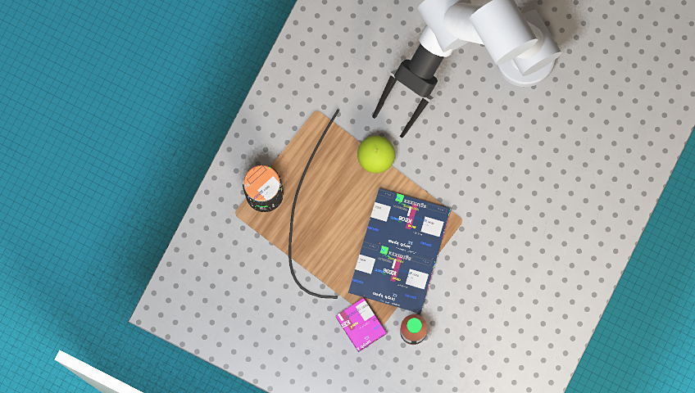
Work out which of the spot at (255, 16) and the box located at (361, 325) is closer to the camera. the box located at (361, 325)
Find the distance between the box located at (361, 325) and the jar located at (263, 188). 1 foot
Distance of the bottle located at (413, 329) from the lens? 15 feet
